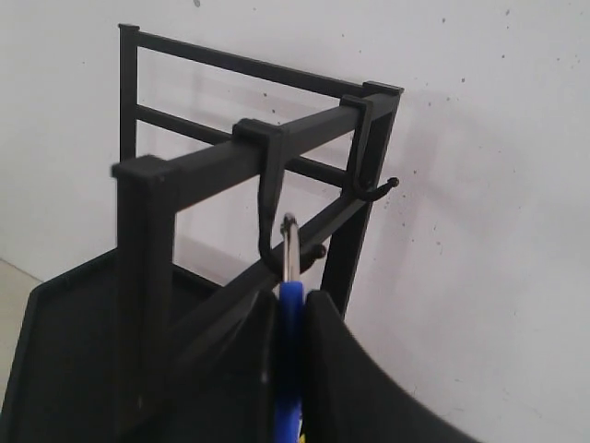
Question: How far is the tall black metal rack at 144,278 displaced vertically from the end effector's aim, in the end effector frame?
Answer: Move 1.7 centimetres up.

Question: What left/right and up/down correction puts the curved black hook at 268,212 dead ahead of the jaws?
Answer: The offset is 0.7 centimetres to the left and 1.6 centimetres up.

Question: Along the gripper's pointing direction, would the curved black hook at 268,212 lie beyond a 7 centimetres advance? Reply YES or NO.
Answer: NO

Question: L/R offset to the tall black metal rack at 144,278 from the tips?
Answer: Maybe 3.5 centimetres to the left.

